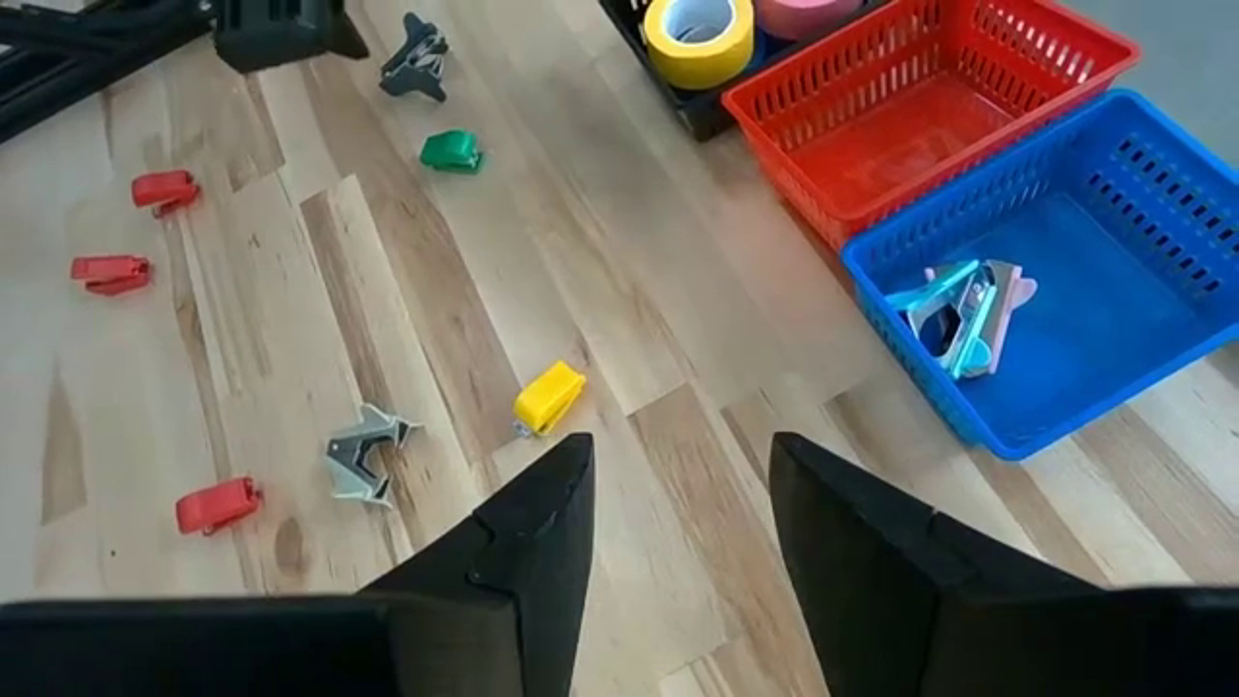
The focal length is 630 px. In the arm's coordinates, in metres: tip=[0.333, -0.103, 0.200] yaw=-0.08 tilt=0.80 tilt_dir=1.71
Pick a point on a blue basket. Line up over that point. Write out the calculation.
Blue basket: at (1098, 206)
Where the gripper would land: (754, 564)
Offset right in the picture ~ 0.184 m
Offset up in the picture ~ 0.165 m
Picture right, in the arm's axes = (cos(yaw), sin(yaw)) = (cos(-0.08), sin(-0.08)) = (0.997, -0.080)
Picture up, in the arm's axes = (-sin(yaw), cos(yaw)) = (0.080, 0.997)
Move = offset right * picture right + offset up * picture up = 0.184 * (0.997, -0.080) + 0.165 * (0.080, 0.997) = (0.197, 0.150) m
Target = tip + move = (0.333, -0.103) + (0.197, 0.150) = (0.530, 0.047) m
Distance to move = sqrt(0.197**2 + 0.150**2) = 0.248 m
Lined up already (within 0.02 m)? 0.248 >= 0.02, so no
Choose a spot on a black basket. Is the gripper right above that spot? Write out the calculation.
Black basket: at (703, 115)
Where the gripper would land: (754, 564)
Offset right in the picture ~ -0.008 m
Offset up in the picture ~ 0.240 m
Picture right, in the arm's axes = (cos(yaw), sin(yaw)) = (cos(-0.08), sin(-0.08)) = (0.997, -0.080)
Picture up, in the arm's axes = (-sin(yaw), cos(yaw)) = (0.080, 0.997)
Move = offset right * picture right + offset up * picture up = -0.008 * (0.997, -0.080) + 0.240 * (0.080, 0.997) = (0.011, 0.240) m
Target = tip + move = (0.333, -0.103) + (0.011, 0.240) = (0.344, 0.137) m
Distance to move = sqrt(0.011**2 + 0.240**2) = 0.240 m
Lined up (within 0.02 m)? 0.240 >= 0.02, so no
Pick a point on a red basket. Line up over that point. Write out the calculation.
Red basket: at (914, 93)
Where the gripper would land: (754, 564)
Offset right in the picture ~ 0.113 m
Offset up in the picture ~ 0.257 m
Picture right, in the arm's axes = (cos(yaw), sin(yaw)) = (cos(-0.08), sin(-0.08)) = (0.997, -0.080)
Picture up, in the arm's axes = (-sin(yaw), cos(yaw)) = (0.080, 0.997)
Move = offset right * picture right + offset up * picture up = 0.113 * (0.997, -0.080) + 0.257 * (0.080, 0.997) = (0.133, 0.247) m
Target = tip + move = (0.333, -0.103) + (0.133, 0.247) = (0.466, 0.144) m
Distance to move = sqrt(0.133**2 + 0.247**2) = 0.281 m
Lined up already (within 0.02 m)? 0.281 >= 0.02, so no
